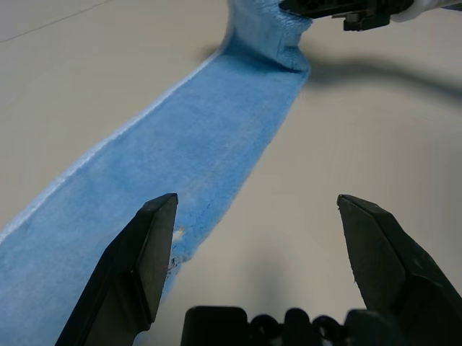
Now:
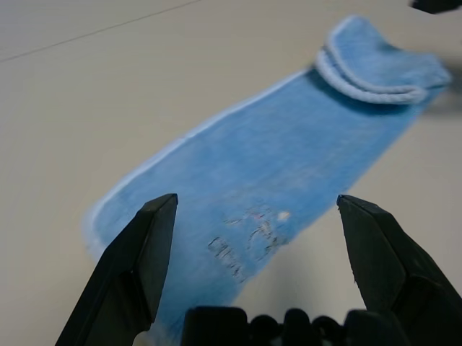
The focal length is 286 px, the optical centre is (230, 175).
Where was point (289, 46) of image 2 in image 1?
[165, 59]
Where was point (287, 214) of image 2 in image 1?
[181, 232]
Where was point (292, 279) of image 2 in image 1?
[197, 295]
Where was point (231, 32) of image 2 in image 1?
[103, 52]
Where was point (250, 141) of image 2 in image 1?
[135, 166]
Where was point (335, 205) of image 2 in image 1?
[228, 210]
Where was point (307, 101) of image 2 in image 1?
[188, 114]
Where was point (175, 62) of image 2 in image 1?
[41, 94]
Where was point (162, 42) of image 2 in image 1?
[23, 73]
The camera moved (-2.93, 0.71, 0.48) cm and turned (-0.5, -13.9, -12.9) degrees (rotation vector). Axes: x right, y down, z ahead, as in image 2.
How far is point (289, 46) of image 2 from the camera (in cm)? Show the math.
Same point in image 1: (165, 59)
Lens distortion: small
Corrected for the turn = (165, 59) rotated by (0.5, 13.9, 12.9) degrees = (262, 54)
Shift in x = 262 - 289 = -27 px
Pixels from centre = 262 - 230 = 32 px
Depth = (focal length * move right - pixels from centre * move ahead) / shift = (286 * (-2.93) - 32 * 0.48) / (-27) = (-837.98 - 15.36) / (-27) = -853.34 / (-27) = 31.6 cm
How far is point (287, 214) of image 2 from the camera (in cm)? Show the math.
Same point in image 1: (181, 232)
Lens distortion: small
Corrected for the turn = (181, 232) rotated by (0.5, 13.9, 12.9) degrees = (239, 224)
Shift in x = 239 - 287 = -48 px
Pixels from centre = 239 - 230 = 9 px
Depth = (focal length * move right - pixels from centre * move ahead) / shift = (286 * (-2.93) - 9 * 0.48) / (-48) = (-837.98 - 4.32) / (-48) = -842.3 / (-48) = 17.5 cm
